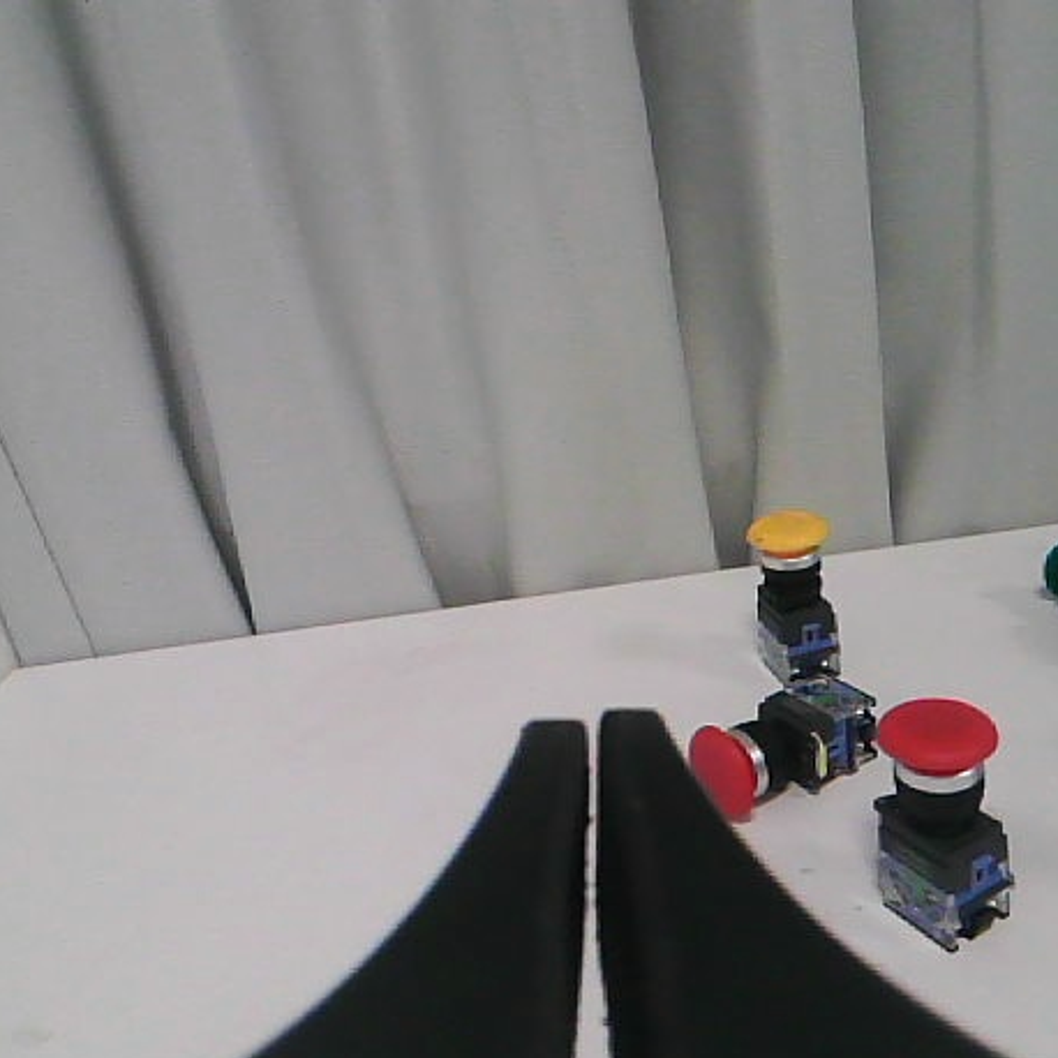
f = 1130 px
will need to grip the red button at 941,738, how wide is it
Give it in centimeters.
I'd put it at 3.6 centimeters.
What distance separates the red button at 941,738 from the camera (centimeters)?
Its depth is about 36.1 centimeters.
